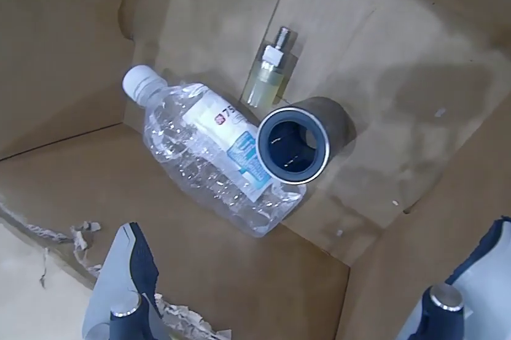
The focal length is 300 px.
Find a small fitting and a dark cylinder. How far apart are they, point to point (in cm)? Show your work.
Small fitting: pixel (268, 70), depth ≈ 24.3 cm
Dark cylinder: pixel (298, 142), depth ≈ 23.5 cm
Offset across the image ≈ 6.5 cm
Depth offset = 24.3 - 23.5 = 0.8 cm
Total distance = √(offset across the image² + depth offset²) = √(6.5² + 0.8²) = 6.5 cm
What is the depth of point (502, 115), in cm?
19.3
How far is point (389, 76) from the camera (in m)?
0.219
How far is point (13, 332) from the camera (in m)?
0.202
